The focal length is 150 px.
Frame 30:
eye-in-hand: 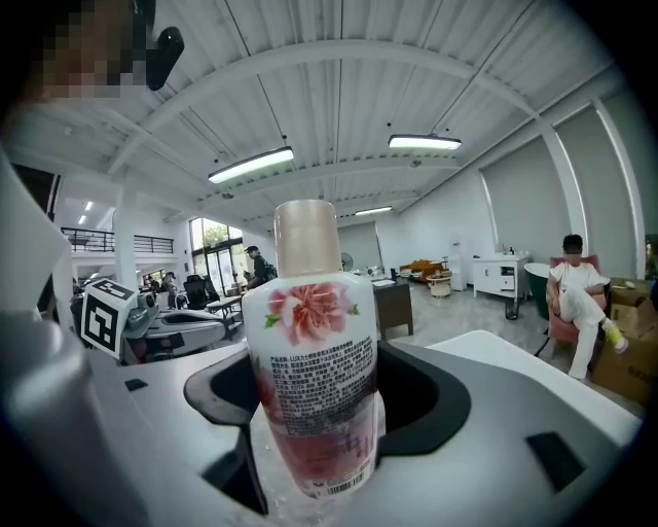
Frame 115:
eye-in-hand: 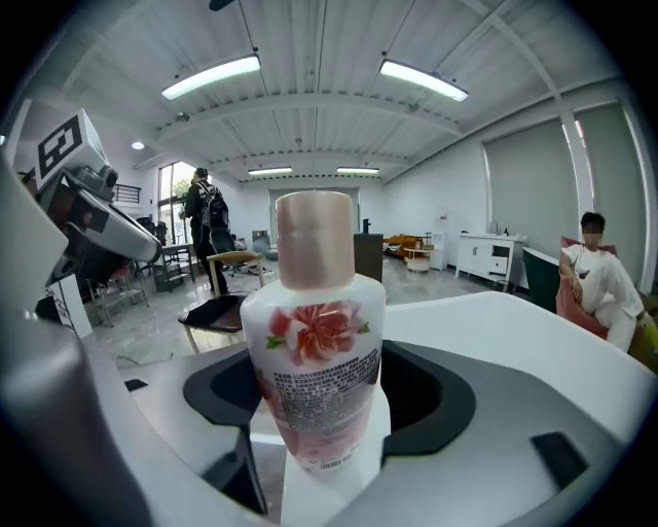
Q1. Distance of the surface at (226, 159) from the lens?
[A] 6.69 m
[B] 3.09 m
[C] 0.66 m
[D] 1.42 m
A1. [B] 3.09 m

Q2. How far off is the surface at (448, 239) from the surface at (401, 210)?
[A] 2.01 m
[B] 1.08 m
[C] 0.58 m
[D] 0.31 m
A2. [A] 2.01 m

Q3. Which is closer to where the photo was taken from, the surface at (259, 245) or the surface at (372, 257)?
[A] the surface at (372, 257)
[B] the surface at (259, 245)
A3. [A] the surface at (372, 257)

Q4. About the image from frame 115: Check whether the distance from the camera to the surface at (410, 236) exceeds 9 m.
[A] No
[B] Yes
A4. [A] No

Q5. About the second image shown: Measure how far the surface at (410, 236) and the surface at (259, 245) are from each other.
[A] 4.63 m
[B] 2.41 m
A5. [A] 4.63 m

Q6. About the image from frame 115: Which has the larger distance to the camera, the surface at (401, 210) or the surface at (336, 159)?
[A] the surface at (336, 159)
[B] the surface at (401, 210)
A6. [B] the surface at (401, 210)

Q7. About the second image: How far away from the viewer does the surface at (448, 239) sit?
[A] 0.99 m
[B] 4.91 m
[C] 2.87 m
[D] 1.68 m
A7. [C] 2.87 m

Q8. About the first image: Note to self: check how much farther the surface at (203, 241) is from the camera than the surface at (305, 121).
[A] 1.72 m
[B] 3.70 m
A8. [B] 3.70 m

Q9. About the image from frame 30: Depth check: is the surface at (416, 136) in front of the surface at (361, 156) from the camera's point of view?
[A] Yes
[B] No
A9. [A] Yes

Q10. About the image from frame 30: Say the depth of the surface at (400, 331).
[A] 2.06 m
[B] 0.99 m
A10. [A] 2.06 m

